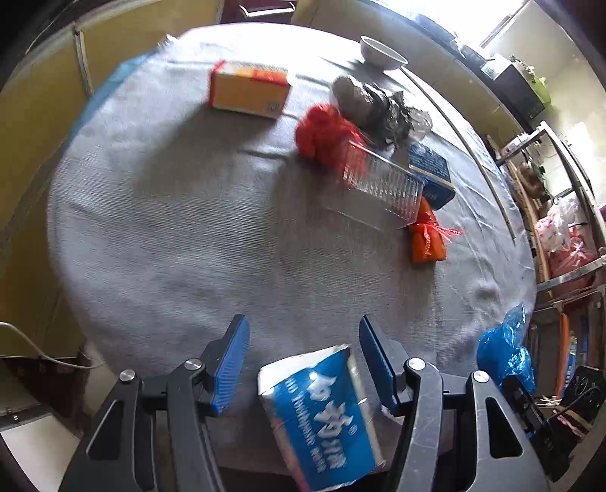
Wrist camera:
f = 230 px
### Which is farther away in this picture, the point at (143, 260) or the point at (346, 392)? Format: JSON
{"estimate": "point at (143, 260)"}

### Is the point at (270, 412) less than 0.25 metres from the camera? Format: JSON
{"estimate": true}

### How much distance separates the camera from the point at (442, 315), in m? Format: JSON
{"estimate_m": 0.200}

